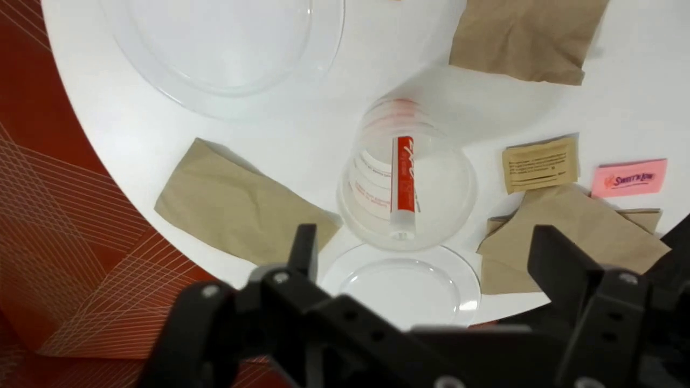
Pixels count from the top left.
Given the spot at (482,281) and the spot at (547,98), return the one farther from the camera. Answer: spot at (482,281)
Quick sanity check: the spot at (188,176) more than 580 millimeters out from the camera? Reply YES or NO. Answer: NO
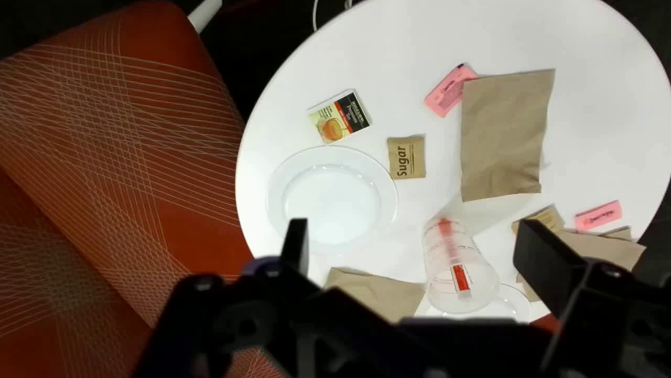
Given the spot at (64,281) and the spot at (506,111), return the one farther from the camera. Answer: spot at (64,281)
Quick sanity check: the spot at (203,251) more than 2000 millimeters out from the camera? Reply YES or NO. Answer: NO
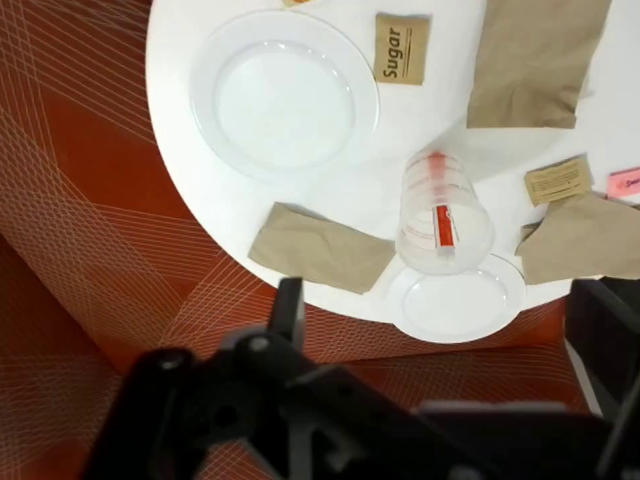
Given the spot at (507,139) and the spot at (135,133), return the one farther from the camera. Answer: spot at (135,133)
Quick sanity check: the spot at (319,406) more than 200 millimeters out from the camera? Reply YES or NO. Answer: NO
